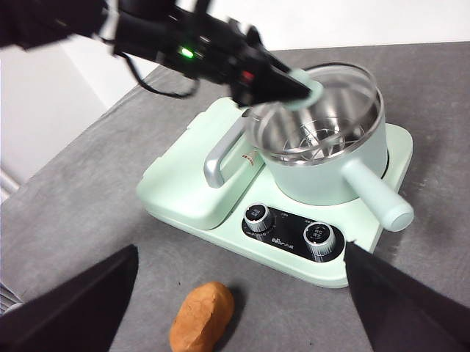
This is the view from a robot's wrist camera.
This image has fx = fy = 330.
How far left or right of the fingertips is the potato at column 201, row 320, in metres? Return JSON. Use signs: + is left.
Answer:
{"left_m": 0.045}
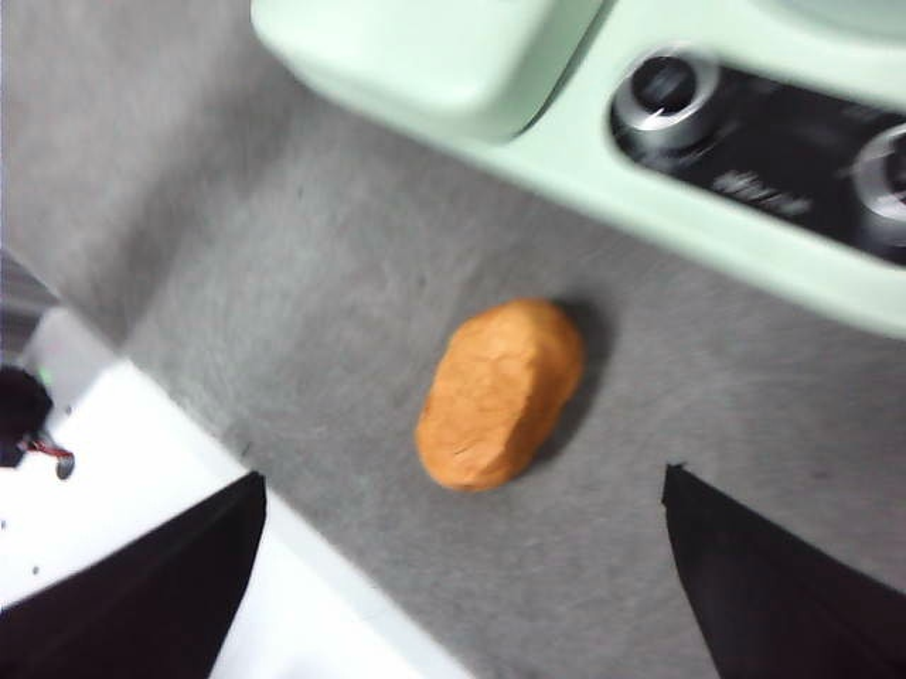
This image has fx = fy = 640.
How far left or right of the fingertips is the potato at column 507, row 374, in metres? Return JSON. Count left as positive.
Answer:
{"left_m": -0.017}
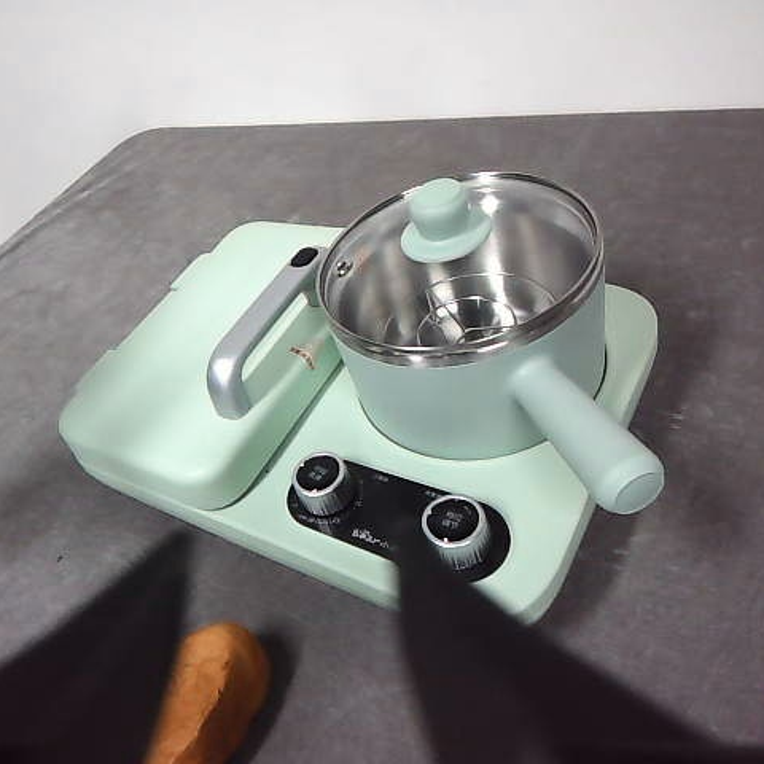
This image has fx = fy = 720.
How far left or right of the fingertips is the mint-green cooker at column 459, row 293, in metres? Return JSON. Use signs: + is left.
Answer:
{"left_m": -0.096}
